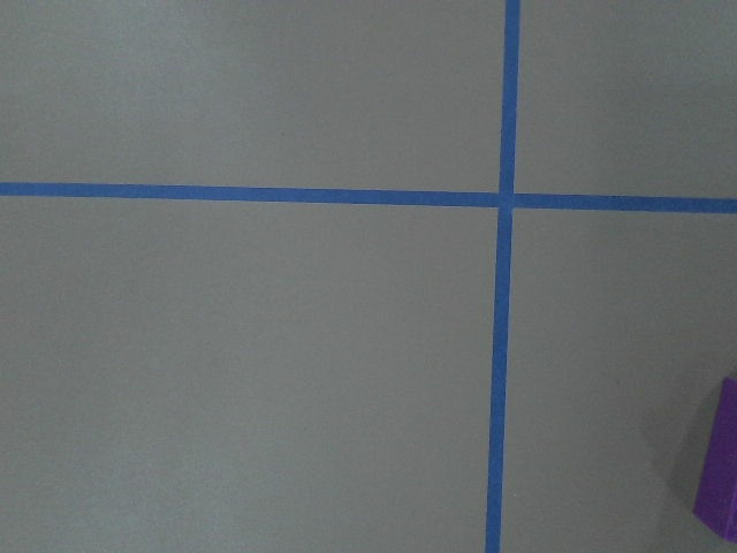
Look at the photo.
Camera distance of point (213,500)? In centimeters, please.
38.8cm
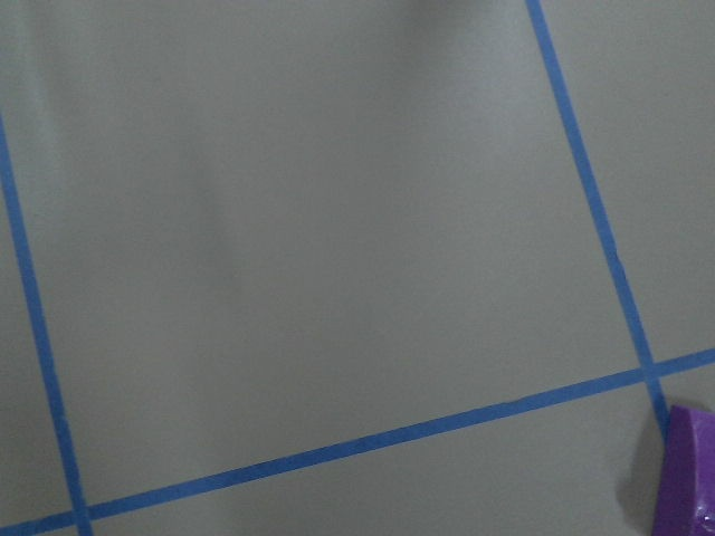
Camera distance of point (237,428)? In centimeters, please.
35.6cm
